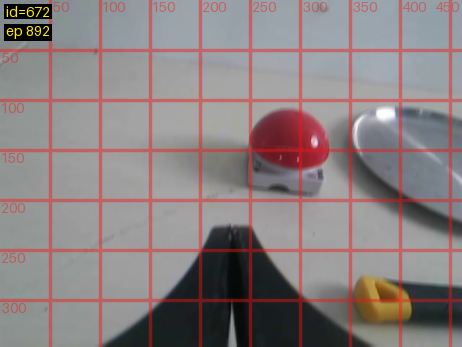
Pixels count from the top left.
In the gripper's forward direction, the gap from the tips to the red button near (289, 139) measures 0.261m.
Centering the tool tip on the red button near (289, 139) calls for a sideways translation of 0.062m to the right.
